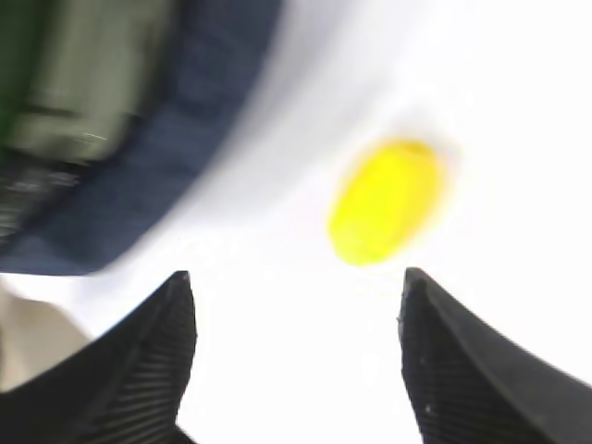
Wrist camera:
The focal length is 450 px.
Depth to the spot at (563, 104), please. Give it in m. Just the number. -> 0.226
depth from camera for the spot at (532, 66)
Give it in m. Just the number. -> 0.240
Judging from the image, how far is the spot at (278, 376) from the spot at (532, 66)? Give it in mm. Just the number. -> 284
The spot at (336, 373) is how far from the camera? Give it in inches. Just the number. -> 12.7
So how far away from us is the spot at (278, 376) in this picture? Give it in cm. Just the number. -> 37.0
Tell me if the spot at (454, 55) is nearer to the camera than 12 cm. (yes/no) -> No.
